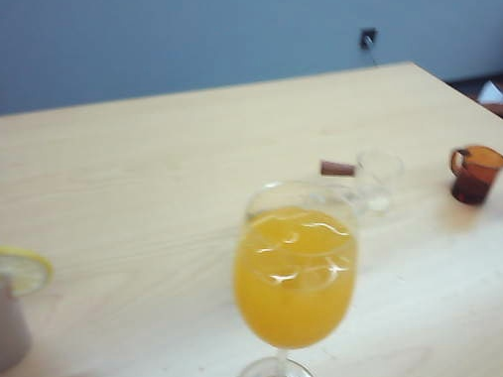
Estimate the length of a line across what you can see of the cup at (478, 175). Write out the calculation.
Actual size ≈ 8.0 cm
Edge pixels: (478, 146), (478, 203)
Size in pixels = 203 - 146 = 57 px
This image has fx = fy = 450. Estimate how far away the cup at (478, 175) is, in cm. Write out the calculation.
Depth = focal length · actual size / size in pixels = 450 · 8.0 / 57 = 63.2 cm
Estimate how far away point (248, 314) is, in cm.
26.3
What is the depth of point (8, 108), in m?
1.653
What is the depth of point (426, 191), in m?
0.632
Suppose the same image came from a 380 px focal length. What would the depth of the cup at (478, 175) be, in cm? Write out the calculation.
Depth = focal length · actual size / size in pixels = 380 · 8.0 / 57 = 53.3 cm
